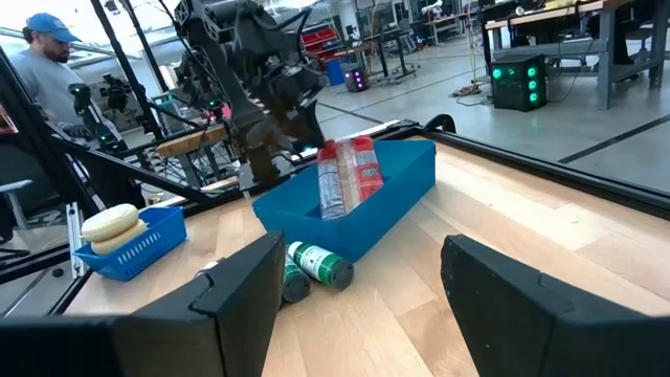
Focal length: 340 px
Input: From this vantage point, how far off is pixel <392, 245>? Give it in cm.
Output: 41.6 cm.
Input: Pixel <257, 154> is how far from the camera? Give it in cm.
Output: 71.8 cm.
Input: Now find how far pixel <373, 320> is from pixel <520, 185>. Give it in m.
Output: 0.292 m.
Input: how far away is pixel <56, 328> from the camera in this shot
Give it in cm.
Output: 3.5 cm.
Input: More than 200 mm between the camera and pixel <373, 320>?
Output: Yes.
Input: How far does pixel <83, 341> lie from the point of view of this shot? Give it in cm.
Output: 3.5 cm.
